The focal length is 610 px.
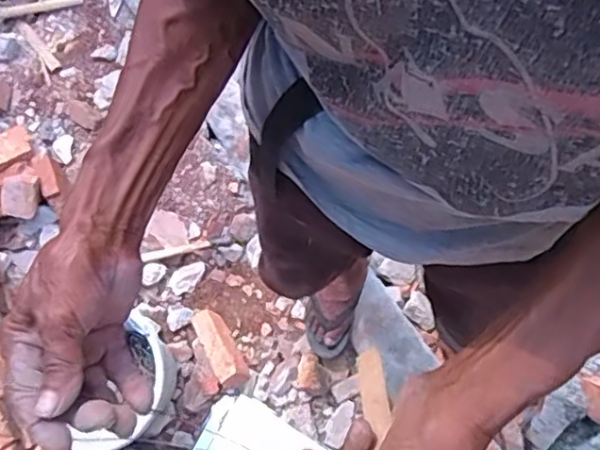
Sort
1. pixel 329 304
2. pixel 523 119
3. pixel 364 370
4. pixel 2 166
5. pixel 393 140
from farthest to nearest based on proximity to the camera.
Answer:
1. pixel 2 166
2. pixel 329 304
3. pixel 364 370
4. pixel 393 140
5. pixel 523 119

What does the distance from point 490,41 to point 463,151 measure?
0.093 metres

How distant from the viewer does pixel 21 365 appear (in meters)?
0.392

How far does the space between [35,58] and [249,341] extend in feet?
3.061

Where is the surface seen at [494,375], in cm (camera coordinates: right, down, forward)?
(11.2, 8.5, 36.5)

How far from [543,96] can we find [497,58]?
0.028 m

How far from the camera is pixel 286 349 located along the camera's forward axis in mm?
1376

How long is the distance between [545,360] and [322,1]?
23.8 centimetres

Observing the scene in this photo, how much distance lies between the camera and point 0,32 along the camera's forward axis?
5.195ft

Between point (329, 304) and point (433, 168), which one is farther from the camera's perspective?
point (329, 304)

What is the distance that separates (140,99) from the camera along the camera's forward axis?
41.2 centimetres

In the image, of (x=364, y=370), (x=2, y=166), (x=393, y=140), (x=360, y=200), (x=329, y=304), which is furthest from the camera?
(x=2, y=166)

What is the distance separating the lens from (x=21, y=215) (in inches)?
54.43

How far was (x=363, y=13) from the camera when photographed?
258mm

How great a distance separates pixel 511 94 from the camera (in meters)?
0.271

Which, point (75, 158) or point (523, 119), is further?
point (75, 158)

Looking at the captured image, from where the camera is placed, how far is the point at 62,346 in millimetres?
383

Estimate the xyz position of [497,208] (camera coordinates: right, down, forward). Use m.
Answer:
(0.113, -0.010, 0.358)

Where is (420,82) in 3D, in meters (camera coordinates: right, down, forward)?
(0.055, -0.066, 0.280)

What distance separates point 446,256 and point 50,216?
1.164 m

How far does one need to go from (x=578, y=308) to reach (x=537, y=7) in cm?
20.3

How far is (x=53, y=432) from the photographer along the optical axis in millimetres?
382

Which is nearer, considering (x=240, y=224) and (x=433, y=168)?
(x=433, y=168)
